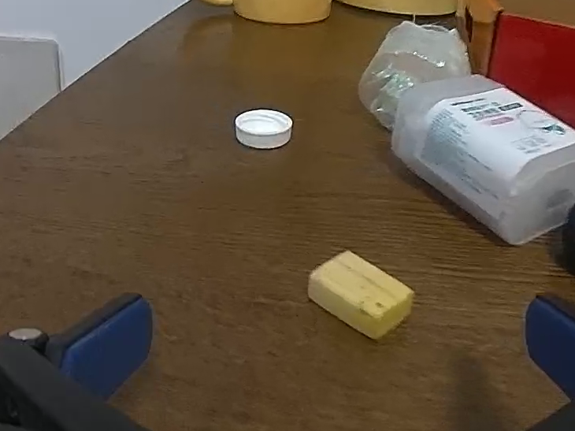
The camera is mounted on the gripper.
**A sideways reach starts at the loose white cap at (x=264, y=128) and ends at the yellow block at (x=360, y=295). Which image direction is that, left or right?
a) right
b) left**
a)

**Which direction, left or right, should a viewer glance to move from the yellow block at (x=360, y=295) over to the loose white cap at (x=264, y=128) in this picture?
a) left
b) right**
a)

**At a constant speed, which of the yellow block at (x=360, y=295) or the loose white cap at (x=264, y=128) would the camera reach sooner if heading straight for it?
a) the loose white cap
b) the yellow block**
b)

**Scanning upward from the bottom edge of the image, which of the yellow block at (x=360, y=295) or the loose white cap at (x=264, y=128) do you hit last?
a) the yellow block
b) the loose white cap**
b)

